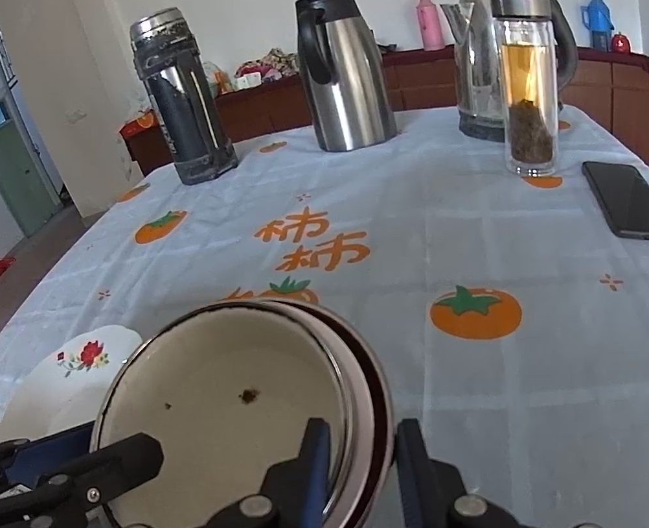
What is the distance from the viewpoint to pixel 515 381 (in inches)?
8.03

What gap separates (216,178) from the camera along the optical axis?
0.68m

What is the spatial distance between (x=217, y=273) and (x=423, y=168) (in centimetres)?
27.5

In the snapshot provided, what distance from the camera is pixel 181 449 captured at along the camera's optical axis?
0.493 ft

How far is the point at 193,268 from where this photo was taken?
0.42m

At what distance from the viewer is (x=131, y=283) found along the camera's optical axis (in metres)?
0.44

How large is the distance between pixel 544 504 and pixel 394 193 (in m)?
0.35

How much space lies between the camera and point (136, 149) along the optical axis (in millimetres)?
2643

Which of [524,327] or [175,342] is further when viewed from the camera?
[524,327]

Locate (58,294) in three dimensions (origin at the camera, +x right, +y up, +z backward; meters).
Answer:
(-0.411, -0.027, -0.513)

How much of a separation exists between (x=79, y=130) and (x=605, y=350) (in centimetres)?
408.6

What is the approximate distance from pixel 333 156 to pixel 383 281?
339 millimetres

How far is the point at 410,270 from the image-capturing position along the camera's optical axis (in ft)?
1.03

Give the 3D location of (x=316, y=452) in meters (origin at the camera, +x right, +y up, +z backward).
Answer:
(-0.003, -0.049, -0.095)

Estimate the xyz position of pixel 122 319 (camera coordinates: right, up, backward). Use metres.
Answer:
(-0.217, -0.051, -0.383)

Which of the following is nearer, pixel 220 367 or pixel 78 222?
pixel 220 367

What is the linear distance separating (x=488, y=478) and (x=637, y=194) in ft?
1.14

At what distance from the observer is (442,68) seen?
1.94 metres

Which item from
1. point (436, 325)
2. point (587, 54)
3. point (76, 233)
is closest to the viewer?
point (436, 325)

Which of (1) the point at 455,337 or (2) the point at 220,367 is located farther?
(1) the point at 455,337

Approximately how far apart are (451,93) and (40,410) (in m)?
2.26

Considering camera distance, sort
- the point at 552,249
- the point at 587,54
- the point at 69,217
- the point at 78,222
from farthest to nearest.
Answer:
the point at 69,217
the point at 78,222
the point at 587,54
the point at 552,249

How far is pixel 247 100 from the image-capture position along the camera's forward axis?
2.30 metres
